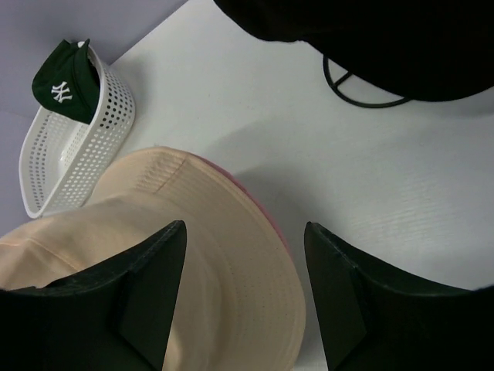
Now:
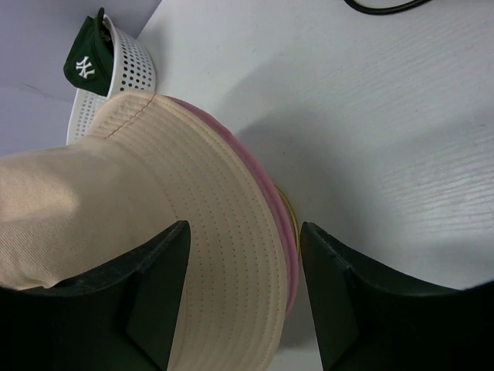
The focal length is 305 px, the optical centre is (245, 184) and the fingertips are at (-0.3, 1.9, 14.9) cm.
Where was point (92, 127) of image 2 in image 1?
[131, 179]
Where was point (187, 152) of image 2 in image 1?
[225, 209]
